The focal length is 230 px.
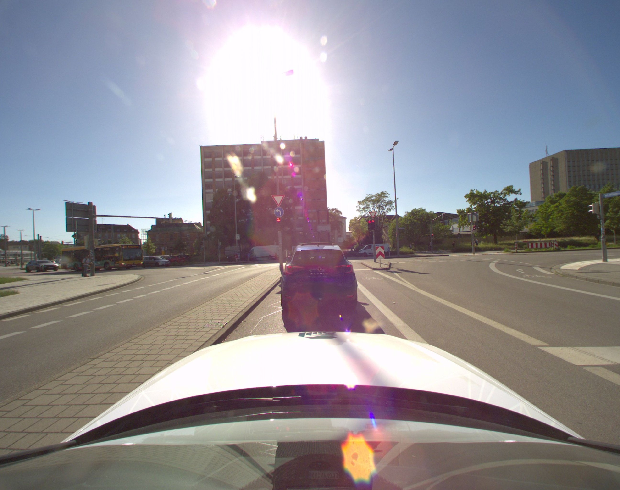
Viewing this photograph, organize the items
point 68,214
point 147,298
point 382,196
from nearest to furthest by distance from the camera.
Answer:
point 147,298 → point 68,214 → point 382,196

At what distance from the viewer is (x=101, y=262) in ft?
92.3

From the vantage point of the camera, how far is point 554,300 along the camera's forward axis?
5940mm

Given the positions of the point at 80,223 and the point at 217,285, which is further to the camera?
the point at 80,223

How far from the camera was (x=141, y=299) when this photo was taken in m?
7.61

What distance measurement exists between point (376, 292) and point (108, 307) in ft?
25.9

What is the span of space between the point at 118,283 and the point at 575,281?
2006cm

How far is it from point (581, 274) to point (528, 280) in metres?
2.44

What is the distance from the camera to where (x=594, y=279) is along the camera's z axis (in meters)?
8.26

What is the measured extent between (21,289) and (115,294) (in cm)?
942

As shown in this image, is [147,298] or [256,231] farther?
[256,231]

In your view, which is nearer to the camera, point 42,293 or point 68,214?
point 42,293

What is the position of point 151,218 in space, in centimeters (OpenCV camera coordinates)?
(-1745, -269, 2487)

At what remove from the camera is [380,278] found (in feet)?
33.1

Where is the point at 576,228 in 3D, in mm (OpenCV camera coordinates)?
(52110, -2888, 46047)

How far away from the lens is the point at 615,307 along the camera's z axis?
5.17 m

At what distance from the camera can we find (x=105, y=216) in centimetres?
2068

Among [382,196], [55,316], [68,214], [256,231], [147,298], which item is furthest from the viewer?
[382,196]

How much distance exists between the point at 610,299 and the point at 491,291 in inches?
94.0

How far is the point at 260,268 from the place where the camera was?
1692 cm

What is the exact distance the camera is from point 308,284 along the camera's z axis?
5.12 m

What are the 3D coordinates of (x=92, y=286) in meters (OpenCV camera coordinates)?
(-11.18, 2.14, 11.68)

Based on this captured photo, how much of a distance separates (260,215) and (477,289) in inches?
1969
